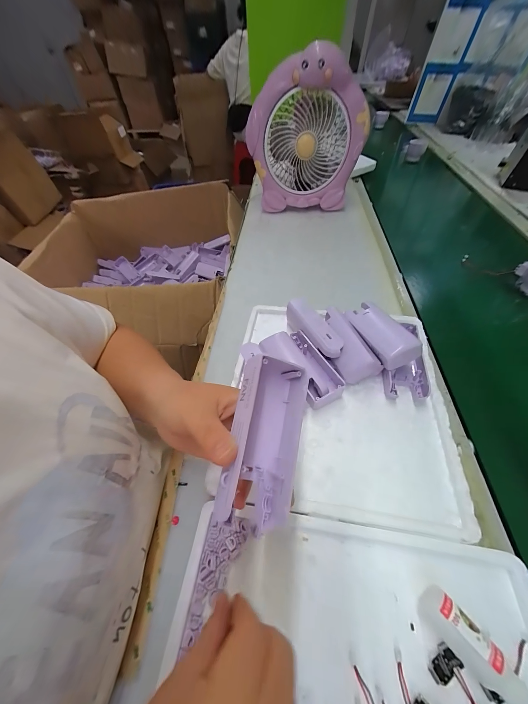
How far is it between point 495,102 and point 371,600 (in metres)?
1.530

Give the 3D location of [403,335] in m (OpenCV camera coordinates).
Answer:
(0.164, -0.019, 0.292)

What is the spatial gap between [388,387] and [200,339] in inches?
15.39

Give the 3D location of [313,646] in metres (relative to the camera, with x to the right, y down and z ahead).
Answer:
(0.038, 0.222, 0.187)

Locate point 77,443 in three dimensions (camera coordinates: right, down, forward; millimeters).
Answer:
(-128, 63, 171)

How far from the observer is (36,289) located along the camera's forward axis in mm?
230

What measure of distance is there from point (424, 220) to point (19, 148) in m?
2.352

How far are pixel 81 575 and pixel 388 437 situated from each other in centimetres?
28.2

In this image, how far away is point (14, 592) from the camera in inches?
4.89

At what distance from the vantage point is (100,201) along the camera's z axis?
86.0 cm

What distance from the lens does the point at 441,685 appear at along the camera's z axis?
170 millimetres

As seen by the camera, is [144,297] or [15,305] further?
[144,297]

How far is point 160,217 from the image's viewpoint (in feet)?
2.983

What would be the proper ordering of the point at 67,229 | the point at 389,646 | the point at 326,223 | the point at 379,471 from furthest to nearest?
the point at 67,229 > the point at 326,223 > the point at 379,471 > the point at 389,646

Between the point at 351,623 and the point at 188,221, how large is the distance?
1062 mm

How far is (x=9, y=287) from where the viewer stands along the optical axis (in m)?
0.199

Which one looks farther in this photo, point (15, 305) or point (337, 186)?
point (337, 186)

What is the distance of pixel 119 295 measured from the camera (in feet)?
1.598

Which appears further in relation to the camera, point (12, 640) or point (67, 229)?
point (67, 229)

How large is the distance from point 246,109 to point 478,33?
4.247 feet

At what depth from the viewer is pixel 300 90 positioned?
1.617 ft

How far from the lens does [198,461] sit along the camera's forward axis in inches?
11.20

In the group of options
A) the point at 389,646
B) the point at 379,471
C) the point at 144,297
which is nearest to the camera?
the point at 389,646
